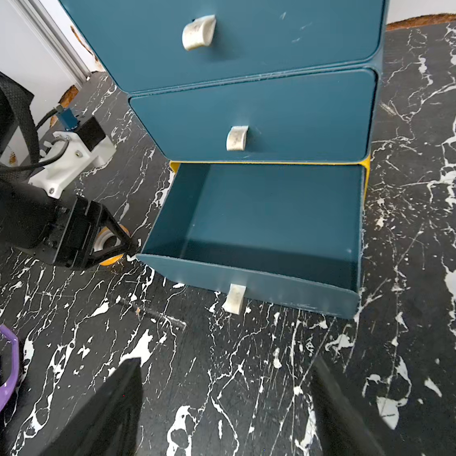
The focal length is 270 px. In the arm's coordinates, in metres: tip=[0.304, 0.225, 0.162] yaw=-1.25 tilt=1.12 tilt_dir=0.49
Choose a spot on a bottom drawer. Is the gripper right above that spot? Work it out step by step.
Bottom drawer: pixel (256, 226)
Going straight down, the gripper lands at: (291, 403)
Gap right in the picture ≈ -0.017 m
Gap up in the picture ≈ 0.151 m
Picture right, in the arm's axes = (cos(yaw), sin(yaw)) = (cos(-1.25), sin(-1.25)) = (0.315, -0.949)
Picture up, in the arm's axes = (-sin(yaw), cos(yaw)) = (0.949, 0.315)
Move = gap right * picture right + gap up * picture up = -0.017 * (0.315, -0.949) + 0.151 * (0.949, 0.315) = (0.138, 0.064) m
Target = tip + move = (0.304, 0.225) + (0.138, 0.064) = (0.442, 0.289) m
Length of the move = sqrt(0.138^2 + 0.064^2) = 0.152 m
Lined up (within 0.02 m)? 0.152 >= 0.02, so no
